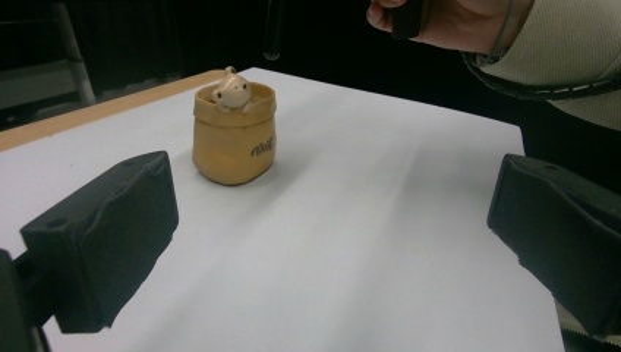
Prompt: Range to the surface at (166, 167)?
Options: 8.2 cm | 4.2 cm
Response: 8.2 cm

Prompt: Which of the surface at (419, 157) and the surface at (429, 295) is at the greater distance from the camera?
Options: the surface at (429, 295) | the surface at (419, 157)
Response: the surface at (419, 157)

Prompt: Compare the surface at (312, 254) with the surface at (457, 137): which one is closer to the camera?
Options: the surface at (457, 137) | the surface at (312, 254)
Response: the surface at (312, 254)

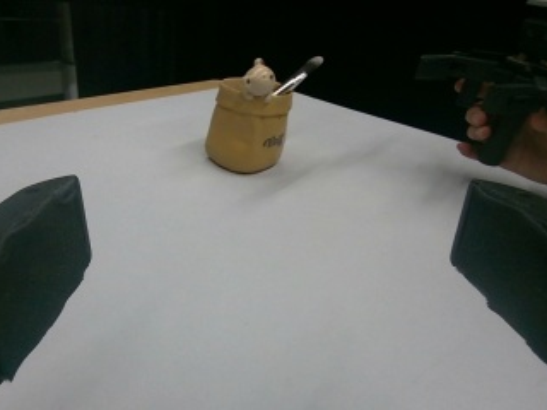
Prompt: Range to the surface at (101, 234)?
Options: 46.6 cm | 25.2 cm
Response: 25.2 cm

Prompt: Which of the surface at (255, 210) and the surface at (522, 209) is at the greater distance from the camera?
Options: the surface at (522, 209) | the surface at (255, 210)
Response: the surface at (255, 210)

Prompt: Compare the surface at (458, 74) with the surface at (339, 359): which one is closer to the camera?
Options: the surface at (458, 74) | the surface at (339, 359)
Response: the surface at (339, 359)

